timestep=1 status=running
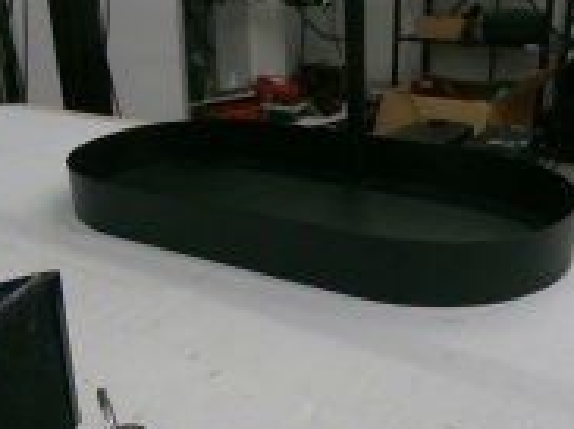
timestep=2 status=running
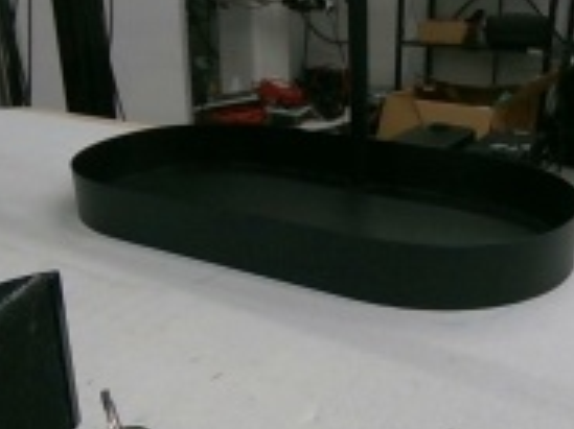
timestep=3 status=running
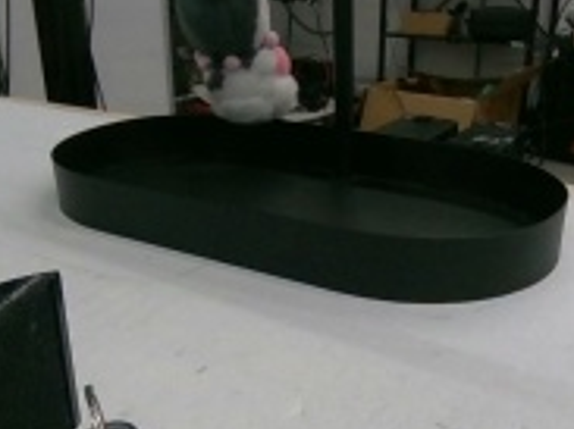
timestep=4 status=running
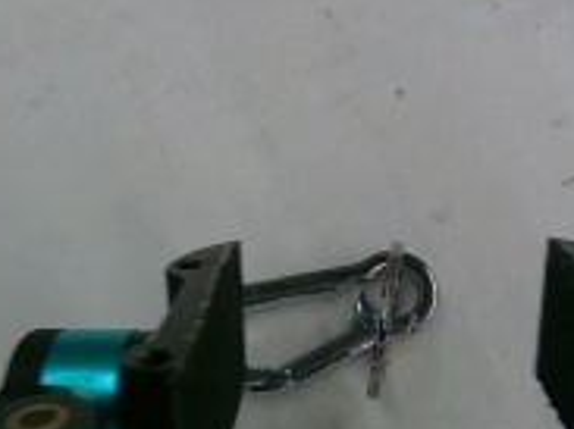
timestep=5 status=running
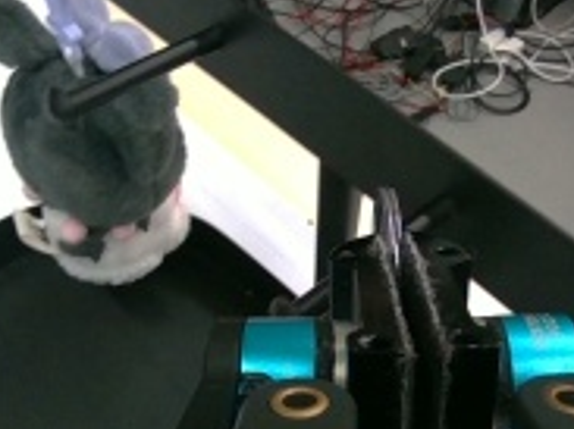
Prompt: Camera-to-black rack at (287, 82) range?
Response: 15 cm.

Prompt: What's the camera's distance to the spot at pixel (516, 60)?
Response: 141 cm.

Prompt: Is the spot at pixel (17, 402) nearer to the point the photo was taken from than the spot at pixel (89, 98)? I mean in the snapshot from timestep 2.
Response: Yep.

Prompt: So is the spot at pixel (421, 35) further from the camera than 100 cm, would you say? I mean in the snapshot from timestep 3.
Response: Yep.

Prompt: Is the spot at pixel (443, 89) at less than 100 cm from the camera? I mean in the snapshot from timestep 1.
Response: Nope.

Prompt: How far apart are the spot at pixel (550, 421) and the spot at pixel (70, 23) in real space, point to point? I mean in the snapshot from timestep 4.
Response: 14 cm.

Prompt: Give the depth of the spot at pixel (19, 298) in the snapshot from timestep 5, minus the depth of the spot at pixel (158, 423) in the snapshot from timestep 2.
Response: 10 cm.

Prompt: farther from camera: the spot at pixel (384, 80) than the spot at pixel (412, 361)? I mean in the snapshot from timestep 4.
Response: Yep.

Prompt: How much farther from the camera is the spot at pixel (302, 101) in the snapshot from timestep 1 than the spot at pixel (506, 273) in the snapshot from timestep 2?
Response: 275 cm.

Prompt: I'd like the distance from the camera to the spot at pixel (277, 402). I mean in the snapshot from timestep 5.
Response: 7 cm.

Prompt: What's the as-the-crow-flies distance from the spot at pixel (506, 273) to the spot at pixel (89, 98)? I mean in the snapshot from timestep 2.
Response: 133 cm.

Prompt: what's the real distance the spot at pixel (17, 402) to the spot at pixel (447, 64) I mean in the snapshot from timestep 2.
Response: 334 cm.

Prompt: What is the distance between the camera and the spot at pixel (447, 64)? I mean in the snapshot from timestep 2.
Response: 324 cm.

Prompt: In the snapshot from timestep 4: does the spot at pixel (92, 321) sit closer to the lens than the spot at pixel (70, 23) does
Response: Yep.

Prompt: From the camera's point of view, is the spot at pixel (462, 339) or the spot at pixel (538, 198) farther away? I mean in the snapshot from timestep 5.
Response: The spot at pixel (538, 198).

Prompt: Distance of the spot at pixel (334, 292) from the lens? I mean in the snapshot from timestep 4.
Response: 14 cm.

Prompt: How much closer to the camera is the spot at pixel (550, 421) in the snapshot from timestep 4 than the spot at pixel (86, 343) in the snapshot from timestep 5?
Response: 17 cm.

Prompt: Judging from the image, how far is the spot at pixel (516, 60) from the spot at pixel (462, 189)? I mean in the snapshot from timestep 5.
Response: 140 cm.

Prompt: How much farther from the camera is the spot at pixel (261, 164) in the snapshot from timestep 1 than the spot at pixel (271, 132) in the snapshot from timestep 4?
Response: 32 cm.

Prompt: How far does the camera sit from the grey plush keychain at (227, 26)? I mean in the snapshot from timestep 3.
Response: 44 cm.

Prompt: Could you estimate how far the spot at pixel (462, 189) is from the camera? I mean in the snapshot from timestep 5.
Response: 12 cm.

